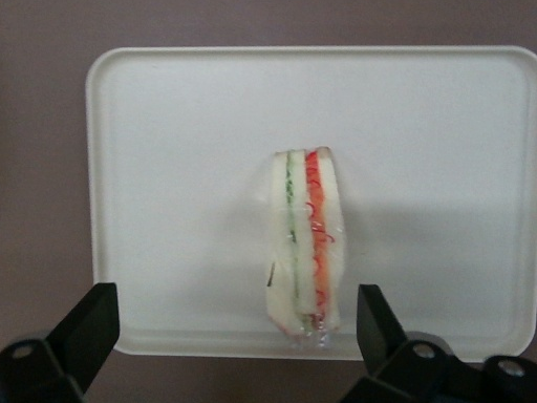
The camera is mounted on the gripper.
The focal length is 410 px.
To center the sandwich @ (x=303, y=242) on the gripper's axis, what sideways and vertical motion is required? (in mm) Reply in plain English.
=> In the gripper frame, pointing the fingers straight at the sandwich @ (x=303, y=242) calls for a shift of 36 millimetres right and 29 millimetres down.
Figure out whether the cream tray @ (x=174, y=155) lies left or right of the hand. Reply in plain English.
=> With respect to the fingers, the cream tray @ (x=174, y=155) is located on the left.
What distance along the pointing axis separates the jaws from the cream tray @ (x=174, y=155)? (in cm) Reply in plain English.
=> Projected onto the approach axis, the distance from the fingertips to the cream tray @ (x=174, y=155) comes to 19.1 centimetres.
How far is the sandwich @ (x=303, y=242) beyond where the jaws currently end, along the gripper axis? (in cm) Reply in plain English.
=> Ignoring sideways offset, the sandwich @ (x=303, y=242) is ahead of the fingertips along the approach axis by 12.8 centimetres.
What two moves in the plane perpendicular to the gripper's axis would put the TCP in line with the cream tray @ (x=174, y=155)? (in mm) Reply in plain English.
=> To line the gripper up with the cream tray @ (x=174, y=155) in its own frame, it should move 69 millimetres left and 25 millimetres up.
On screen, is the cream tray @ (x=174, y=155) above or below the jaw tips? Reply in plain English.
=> In the photo, the cream tray @ (x=174, y=155) is above the jaw tips.
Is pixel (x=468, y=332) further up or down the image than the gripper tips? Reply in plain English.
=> In the image, pixel (x=468, y=332) appears further down.
